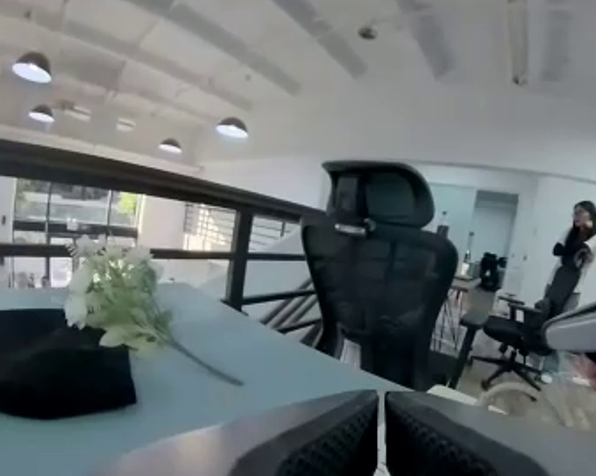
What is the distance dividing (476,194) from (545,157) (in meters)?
2.17

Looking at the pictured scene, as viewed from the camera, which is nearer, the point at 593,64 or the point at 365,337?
the point at 365,337

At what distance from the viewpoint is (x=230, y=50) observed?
4192 mm

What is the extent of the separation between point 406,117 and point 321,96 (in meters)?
1.88

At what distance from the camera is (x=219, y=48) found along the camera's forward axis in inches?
160.64

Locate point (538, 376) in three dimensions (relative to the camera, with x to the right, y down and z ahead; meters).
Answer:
(1.951, 1.188, 1.447)

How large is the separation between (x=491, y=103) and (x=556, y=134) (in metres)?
1.01

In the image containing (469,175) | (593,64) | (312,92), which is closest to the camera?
(593,64)

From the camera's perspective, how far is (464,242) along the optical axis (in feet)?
14.30

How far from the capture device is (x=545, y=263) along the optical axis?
92.78 inches

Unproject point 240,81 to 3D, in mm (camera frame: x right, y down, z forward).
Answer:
(-1287, -3138, 5238)

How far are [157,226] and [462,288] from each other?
667.5 centimetres

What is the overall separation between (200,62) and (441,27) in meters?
4.21

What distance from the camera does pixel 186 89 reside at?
548.1 cm

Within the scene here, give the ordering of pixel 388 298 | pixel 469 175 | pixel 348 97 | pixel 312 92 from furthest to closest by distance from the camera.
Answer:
pixel 312 92, pixel 348 97, pixel 469 175, pixel 388 298

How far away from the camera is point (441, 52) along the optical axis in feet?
9.72

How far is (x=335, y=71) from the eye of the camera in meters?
4.40

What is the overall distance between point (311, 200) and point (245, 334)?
14.580ft

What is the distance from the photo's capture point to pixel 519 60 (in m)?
2.15

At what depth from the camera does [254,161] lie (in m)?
5.96

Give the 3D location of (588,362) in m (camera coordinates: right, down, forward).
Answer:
(0.238, 0.107, 0.123)

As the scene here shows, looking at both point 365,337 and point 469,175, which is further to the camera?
point 469,175

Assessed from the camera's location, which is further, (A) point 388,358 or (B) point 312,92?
(B) point 312,92
